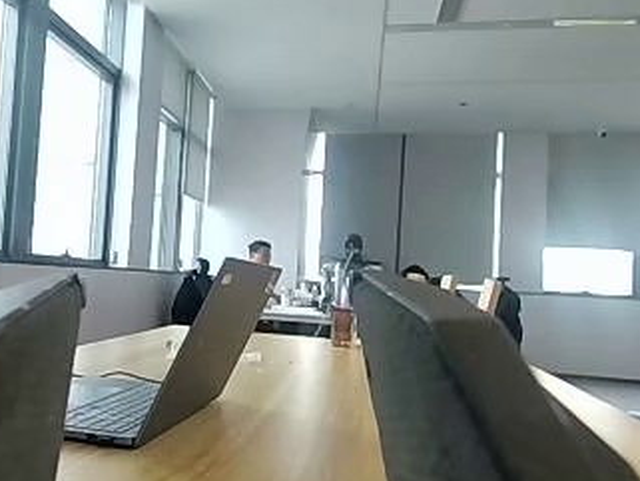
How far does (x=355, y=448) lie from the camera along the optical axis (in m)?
0.729

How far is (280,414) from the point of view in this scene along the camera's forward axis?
34.27 inches

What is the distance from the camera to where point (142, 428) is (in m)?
0.607

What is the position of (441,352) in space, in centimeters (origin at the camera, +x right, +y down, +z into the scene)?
(1.4, 1.3, 7.2)

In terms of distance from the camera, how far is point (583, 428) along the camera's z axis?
0.228 ft

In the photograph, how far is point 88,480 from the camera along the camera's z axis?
0.486 meters

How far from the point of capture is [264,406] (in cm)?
90.4

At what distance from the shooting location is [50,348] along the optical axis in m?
0.082

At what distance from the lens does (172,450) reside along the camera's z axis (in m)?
0.611

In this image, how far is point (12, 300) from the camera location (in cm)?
7.5
